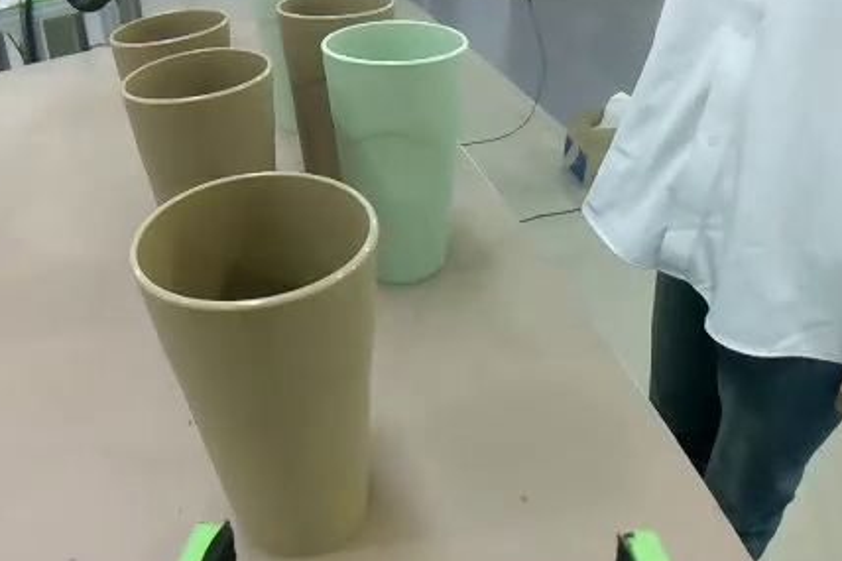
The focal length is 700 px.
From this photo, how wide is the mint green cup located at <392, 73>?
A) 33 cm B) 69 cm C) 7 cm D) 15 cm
C
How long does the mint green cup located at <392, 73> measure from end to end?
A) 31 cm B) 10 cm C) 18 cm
C
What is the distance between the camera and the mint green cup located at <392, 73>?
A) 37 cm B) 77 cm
A
